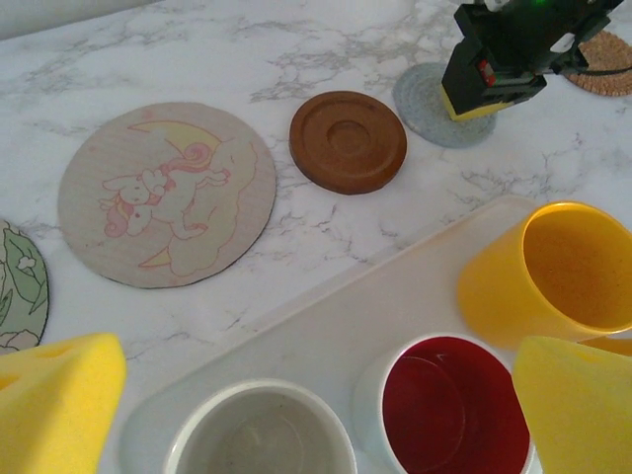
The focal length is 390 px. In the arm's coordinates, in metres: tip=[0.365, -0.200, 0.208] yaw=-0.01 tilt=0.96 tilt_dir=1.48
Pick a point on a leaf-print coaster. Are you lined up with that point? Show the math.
Leaf-print coaster: pixel (18, 291)
Spot straight below the gripper: (298, 383)
Gap right in the picture ≈ -0.203 m
Gap up in the picture ≈ 0.066 m
Picture right, in the arm's axes = (cos(yaw), sin(yaw)) = (cos(-0.01), sin(-0.01)) = (1.000, -0.010)
Picture up, in the arm's axes = (-sin(yaw), cos(yaw)) = (0.010, 1.000)
Move = gap right * picture right + gap up * picture up = -0.203 * (1.000, -0.010) + 0.066 * (0.010, 1.000) = (-0.202, 0.068) m
Goal = tip + move = (0.365, -0.200) + (-0.202, 0.068) = (0.163, -0.132) m
Length of the move = sqrt((-0.202)^2 + 0.068^2) = 0.213 m
Lined up (within 0.02 m)? 0.213 >= 0.02, so no
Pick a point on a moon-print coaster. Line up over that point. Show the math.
Moon-print coaster: pixel (163, 194)
Spot straight below the gripper: (298, 383)
Gap right in the picture ≈ -0.113 m
Gap up in the picture ≈ 0.154 m
Picture right, in the arm's axes = (cos(yaw), sin(yaw)) = (cos(-0.01), sin(-0.01)) = (1.000, -0.010)
Picture up, in the arm's axes = (-sin(yaw), cos(yaw)) = (0.010, 1.000)
Move = gap right * picture right + gap up * picture up = -0.113 * (1.000, -0.010) + 0.154 * (0.010, 1.000) = (-0.111, 0.155) m
Goal = tip + move = (0.365, -0.200) + (-0.111, 0.155) = (0.254, -0.045) m
Length of the move = sqrt((-0.111)^2 + 0.155^2) = 0.191 m
Lined up before moving (within 0.02 m)? 0.191 >= 0.02, so no
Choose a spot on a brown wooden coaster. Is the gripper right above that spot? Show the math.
Brown wooden coaster: pixel (348, 140)
Spot straight below the gripper: (298, 383)
Gap right in the picture ≈ 0.045 m
Gap up in the picture ≈ 0.218 m
Picture right, in the arm's axes = (cos(yaw), sin(yaw)) = (cos(-0.01), sin(-0.01)) = (1.000, -0.010)
Picture up, in the arm's axes = (-sin(yaw), cos(yaw)) = (0.010, 1.000)
Move = gap right * picture right + gap up * picture up = 0.045 * (1.000, -0.010) + 0.218 * (0.010, 1.000) = (0.047, 0.218) m
Goal = tip + move = (0.365, -0.200) + (0.047, 0.218) = (0.412, 0.018) m
Length of the move = sqrt(0.047^2 + 0.218^2) = 0.223 m
Lined up (within 0.02 m)? 0.223 >= 0.02, so no
